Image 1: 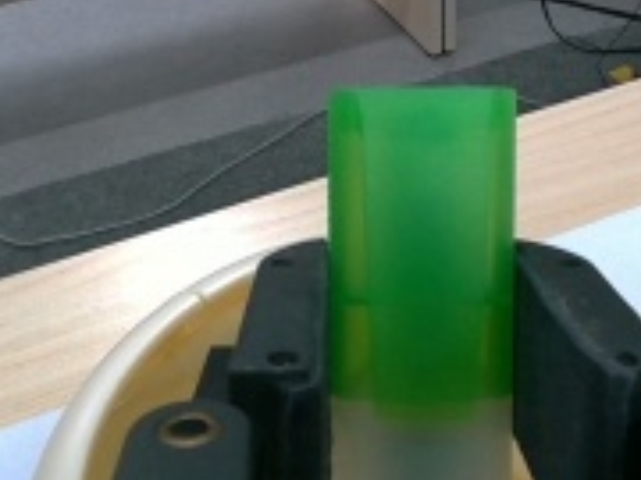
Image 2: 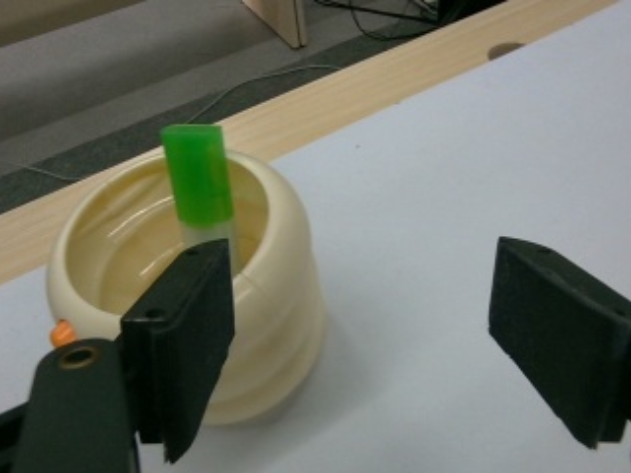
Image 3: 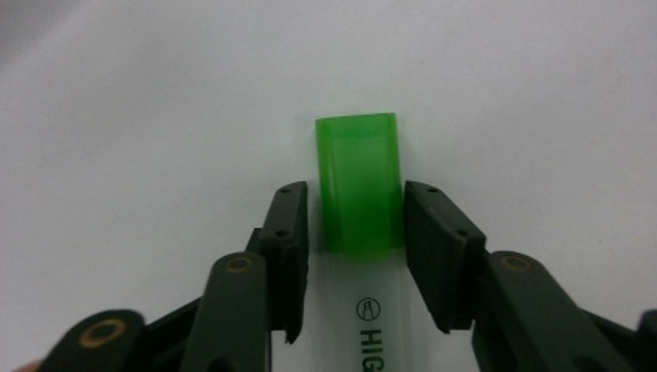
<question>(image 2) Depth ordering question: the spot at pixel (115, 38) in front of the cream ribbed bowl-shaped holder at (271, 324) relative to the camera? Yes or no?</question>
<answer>No.</answer>
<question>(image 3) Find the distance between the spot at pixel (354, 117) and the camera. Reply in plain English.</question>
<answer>Roughly 3.6 in from the viewpoint.</answer>
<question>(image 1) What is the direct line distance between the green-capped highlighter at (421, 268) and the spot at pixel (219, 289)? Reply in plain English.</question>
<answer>Approximately 2.1 in.</answer>
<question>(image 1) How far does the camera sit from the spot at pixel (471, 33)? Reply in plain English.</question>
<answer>68.5 in.</answer>
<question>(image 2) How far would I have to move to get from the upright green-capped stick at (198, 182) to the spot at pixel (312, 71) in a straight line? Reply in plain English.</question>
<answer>60.3 in or so.</answer>
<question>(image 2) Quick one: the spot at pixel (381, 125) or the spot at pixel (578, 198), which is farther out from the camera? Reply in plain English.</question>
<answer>That would be the spot at pixel (381, 125).</answer>
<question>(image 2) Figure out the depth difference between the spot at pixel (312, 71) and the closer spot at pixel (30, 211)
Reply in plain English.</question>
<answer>Roughly 48.7 in farther from the camera.</answer>
